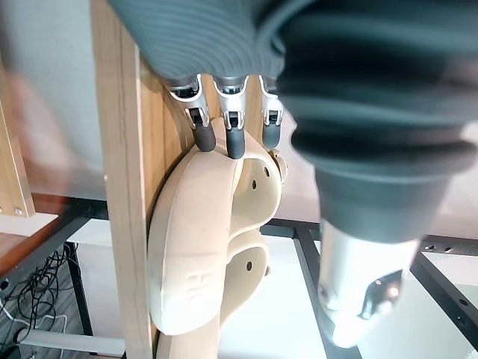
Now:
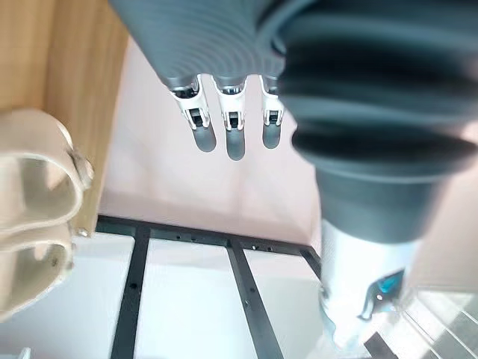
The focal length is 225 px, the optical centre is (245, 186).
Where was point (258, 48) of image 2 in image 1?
on the gripper
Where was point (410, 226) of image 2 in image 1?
on the gripper
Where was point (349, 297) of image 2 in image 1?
on the gripper
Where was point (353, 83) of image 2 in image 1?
on the gripper
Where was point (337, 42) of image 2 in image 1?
on the gripper
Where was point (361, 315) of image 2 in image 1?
on the gripper
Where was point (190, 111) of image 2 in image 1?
on the gripper
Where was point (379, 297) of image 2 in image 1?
on the gripper
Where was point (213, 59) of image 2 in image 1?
on the gripper
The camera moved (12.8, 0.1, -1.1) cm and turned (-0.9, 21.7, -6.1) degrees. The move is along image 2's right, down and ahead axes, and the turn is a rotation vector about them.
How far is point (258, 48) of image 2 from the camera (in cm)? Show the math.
Match in image 1: it moves with the camera, so can't triangulate
Depth ≈ 5.5 cm
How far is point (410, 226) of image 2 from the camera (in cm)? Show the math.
Match in image 1: it moves with the camera, so can't triangulate
Depth ≈ 5.0 cm
